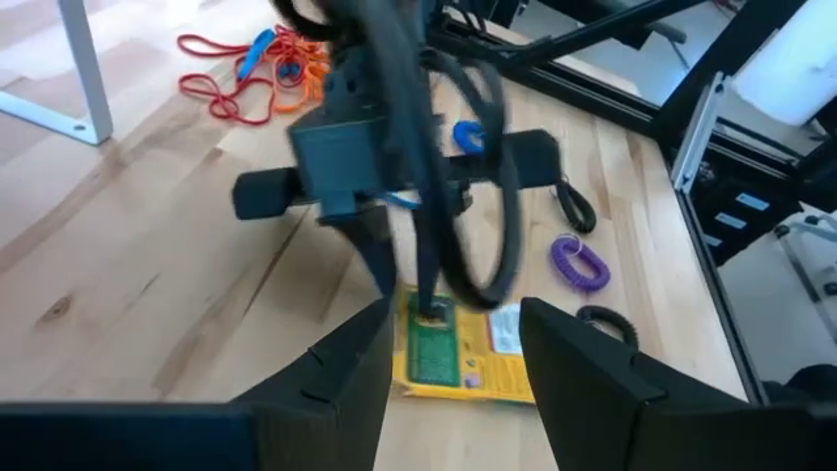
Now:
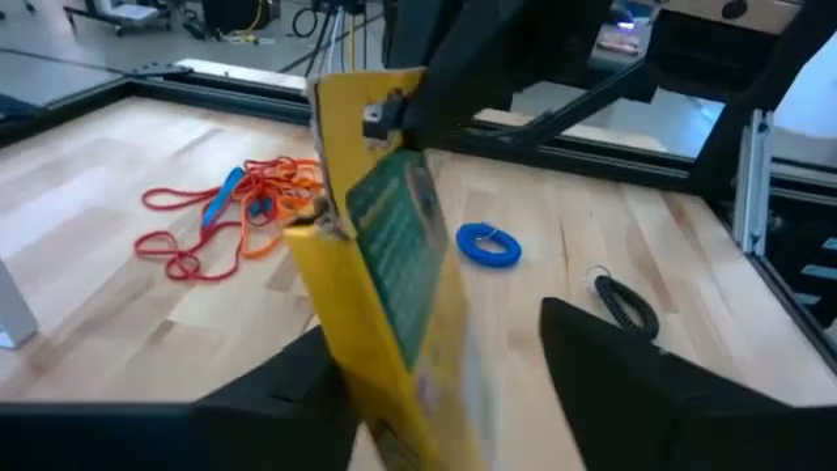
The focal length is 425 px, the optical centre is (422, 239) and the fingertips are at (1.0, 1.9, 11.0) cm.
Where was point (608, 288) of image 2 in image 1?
[565, 191]
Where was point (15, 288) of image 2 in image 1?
[101, 86]
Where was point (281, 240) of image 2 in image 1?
[305, 103]
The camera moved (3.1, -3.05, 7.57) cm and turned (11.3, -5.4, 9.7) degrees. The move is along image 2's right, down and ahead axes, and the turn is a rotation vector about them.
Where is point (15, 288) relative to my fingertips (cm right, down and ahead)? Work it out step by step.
Same point in image 1: (101, 86)
Lens distortion: small
Without the rotation = (101, 86) rotated by (-11.3, 5.4, -9.7) degrees = (158, 228)
Shift in x = 158 − 15 = 143 px
Pixels from centre = 158 − 422 = -264 px
Depth = (focal length × move right − pixels from centre × move ahead) ÷ shift = (425 × 3.1 − (-264) × 7.57) ÷ 143 = (1317.5 − (-1998.48)) ÷ 143 = 3315.98 ÷ 143 = 23.2 cm
Right of the camera ≈ -22.5 cm
Down from the camera ≈ 2.7 cm
Offset = (right, down, depth) − fingertips = (-22.5, 2.7, 23.2) − (1.0, 1.9, 11.0) = (-23.5, 0.8, 12.2) cm
Between the fingers? no
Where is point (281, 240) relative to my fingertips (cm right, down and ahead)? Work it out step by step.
Same point in image 1: (305, 103)
Lens distortion: small
Without the rotation = (305, 103) rotated by (-11.3, 5.4, -9.7) degrees = (338, 209)
Shift in x = 338 − 281 = 57 px
Pixels from centre = 338 − 422 = -84 px
Depth = (focal length × move right − pixels from centre × move ahead) ÷ shift = (425 × 3.1 − (-84) × 7.57) ÷ 57 = (1317.5 − (-635.88)) ÷ 57 = 1953.38 ÷ 57 = 34.3 cm
Right of the camera = (x − centre x) × depth ÷ focal length = (281 − 422) × 34.3 ÷ 425 = -11.4 cm
Down from the camera = (y − centre y) × depth ÷ focal length = (240 − 239) × 34.3 ÷ 425 = 0.1 cm
Offset = (right, down, depth) − fingertips = (-11.4, 0.1, 34.3) − (1.0, 1.9, 11.0) = (-12.4, -1.8, 23.3) cm
Between the fingers? no
